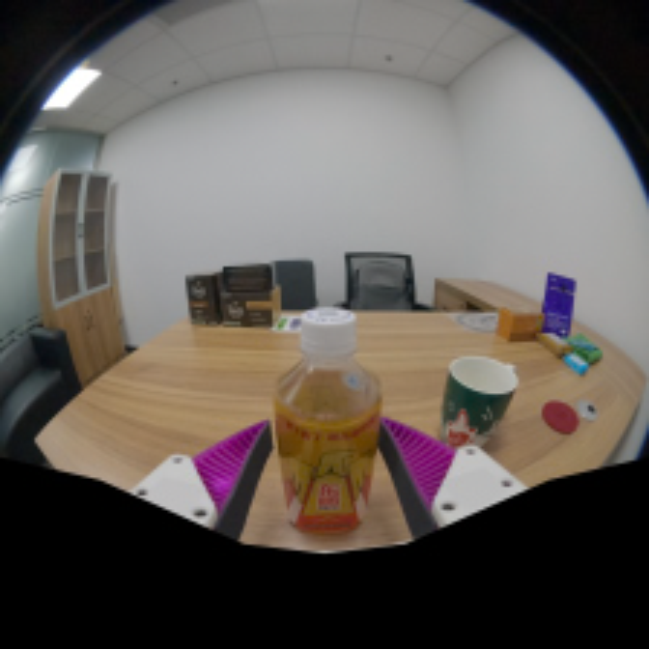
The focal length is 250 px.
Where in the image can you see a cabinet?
[82,247]

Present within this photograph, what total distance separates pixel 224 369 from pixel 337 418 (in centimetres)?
38.3

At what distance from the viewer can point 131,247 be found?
1638mm

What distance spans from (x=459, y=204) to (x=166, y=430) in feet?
6.969

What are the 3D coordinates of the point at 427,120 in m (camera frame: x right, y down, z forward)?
(0.810, -1.622, 1.384)

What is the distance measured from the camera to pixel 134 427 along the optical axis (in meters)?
0.252

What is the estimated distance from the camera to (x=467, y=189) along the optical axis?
1548 millimetres

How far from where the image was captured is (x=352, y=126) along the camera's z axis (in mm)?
1423

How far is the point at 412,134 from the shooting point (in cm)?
143.8

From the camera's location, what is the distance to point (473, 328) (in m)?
0.637

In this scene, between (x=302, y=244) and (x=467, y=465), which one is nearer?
(x=467, y=465)

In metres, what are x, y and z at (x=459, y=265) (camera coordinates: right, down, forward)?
(1.045, -0.455, 1.756)

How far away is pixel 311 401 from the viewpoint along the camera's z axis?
11.4 centimetres

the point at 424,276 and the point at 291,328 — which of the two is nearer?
the point at 291,328

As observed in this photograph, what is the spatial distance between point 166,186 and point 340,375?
219.6 cm

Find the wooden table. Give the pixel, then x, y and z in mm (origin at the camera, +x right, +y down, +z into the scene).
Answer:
[175,378], at (-274, 100, 394)

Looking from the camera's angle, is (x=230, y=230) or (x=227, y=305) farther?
(x=230, y=230)

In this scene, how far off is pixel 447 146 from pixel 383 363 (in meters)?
1.981

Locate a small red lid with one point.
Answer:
(563, 418)

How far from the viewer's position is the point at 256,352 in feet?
1.687

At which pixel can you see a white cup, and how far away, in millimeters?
[479, 395], 205 millimeters

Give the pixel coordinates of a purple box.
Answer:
(557, 296)
